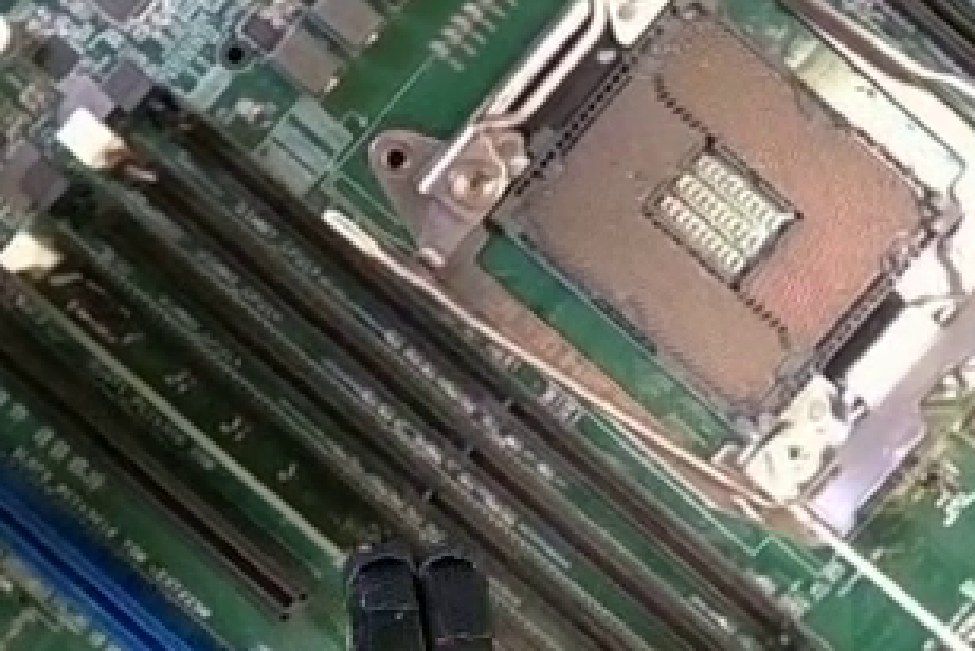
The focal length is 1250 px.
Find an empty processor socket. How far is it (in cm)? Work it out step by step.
Position in the image: (722, 214)
Edge pixels: (588, 102), (855, 327)
Apparent size = sqrt((855 - 588)^2 + (327 - 102)^2) = 349 px
Actual size: about 5.7 cm
Distance = focal length * actual size / apparent size = 1250 * 5.7 / 349 = 20.4 cm
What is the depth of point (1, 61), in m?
0.210
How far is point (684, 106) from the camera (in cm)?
20.6
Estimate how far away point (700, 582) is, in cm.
20.6
